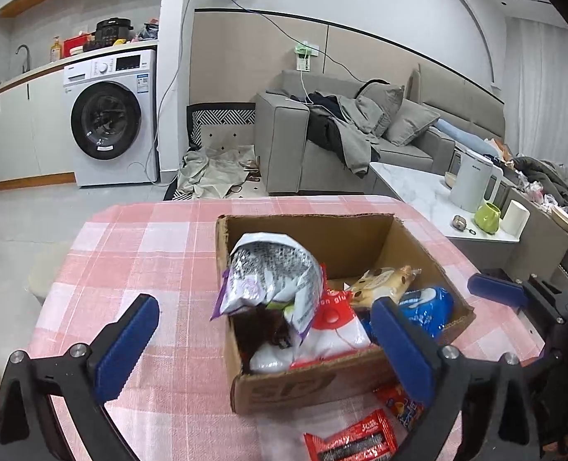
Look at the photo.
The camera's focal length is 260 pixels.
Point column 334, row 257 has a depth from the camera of 1 foot.
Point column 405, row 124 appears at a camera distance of 6 feet.
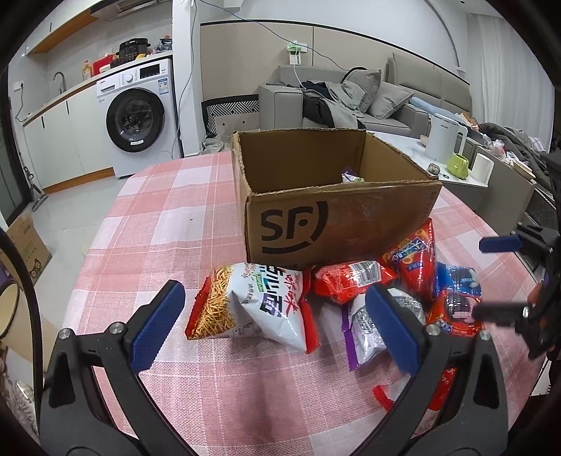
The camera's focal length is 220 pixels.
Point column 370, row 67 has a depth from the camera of 6 feet.
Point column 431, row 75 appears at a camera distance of 6 feet.
